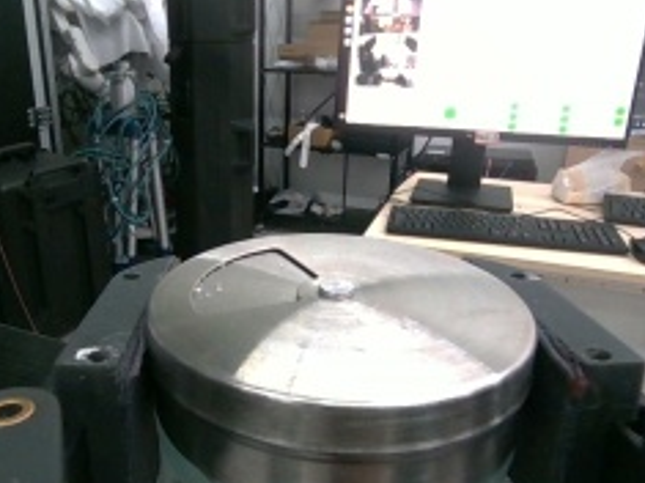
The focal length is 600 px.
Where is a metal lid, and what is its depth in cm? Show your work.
Location: (341, 347)
Endpoints: (155, 374), (528, 374)
Span in the image = 528 - 155 = 373 px
Actual span: about 4.6 cm
Distance from the camera = focal length * actual span / span in the image = 600 * 4.6 / 373 = 7.4 cm
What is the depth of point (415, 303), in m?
0.083
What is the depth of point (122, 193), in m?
2.167
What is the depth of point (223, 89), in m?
2.260
